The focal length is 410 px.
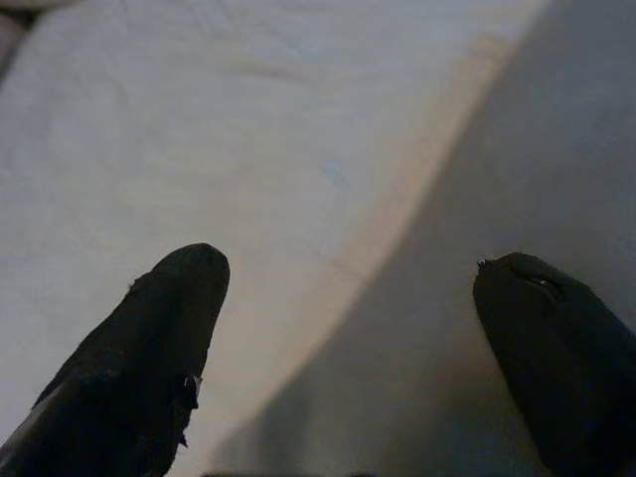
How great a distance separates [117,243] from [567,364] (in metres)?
0.369

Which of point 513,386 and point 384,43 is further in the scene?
point 384,43

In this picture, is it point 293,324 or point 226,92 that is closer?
point 293,324

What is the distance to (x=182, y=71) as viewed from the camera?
1.670 ft

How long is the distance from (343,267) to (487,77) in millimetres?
201

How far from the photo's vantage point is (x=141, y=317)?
0.068m

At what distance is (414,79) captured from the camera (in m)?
0.358

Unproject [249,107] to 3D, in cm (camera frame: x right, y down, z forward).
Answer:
(-7.3, -13.5, 41.4)

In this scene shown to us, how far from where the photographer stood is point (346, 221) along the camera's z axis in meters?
0.294

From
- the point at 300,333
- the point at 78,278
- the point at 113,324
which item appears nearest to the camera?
the point at 113,324

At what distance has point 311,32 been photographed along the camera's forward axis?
45.9 centimetres

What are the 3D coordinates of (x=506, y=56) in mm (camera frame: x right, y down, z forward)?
(153, -153, 337)

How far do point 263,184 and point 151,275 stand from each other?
0.267 m

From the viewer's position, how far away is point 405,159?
310 mm

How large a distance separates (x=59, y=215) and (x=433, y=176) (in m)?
0.373

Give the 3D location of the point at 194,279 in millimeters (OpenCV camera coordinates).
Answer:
(-25, 8, 80)

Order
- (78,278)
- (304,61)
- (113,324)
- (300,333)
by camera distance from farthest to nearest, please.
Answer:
(304,61), (78,278), (300,333), (113,324)

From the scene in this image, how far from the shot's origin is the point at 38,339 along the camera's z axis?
0.328m

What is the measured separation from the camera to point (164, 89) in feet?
1.626

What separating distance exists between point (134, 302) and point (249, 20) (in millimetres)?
545

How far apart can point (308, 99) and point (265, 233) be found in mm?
154

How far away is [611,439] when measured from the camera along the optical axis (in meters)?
0.062

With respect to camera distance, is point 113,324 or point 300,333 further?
point 300,333
